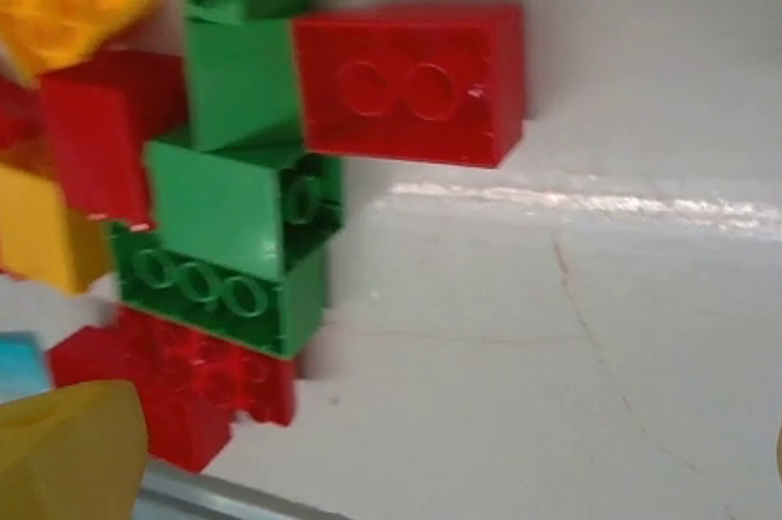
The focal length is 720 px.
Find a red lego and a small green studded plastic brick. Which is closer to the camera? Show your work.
Red lego: at (406, 82), depth ≈ 15.3 cm
Small green studded plastic brick: at (271, 319), depth ≈ 20.1 cm
Compare the depths: 15.3 < 20.1
Answer: red lego
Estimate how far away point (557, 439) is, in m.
0.203
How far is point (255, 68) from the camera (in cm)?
16.7
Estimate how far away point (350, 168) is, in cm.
19.6
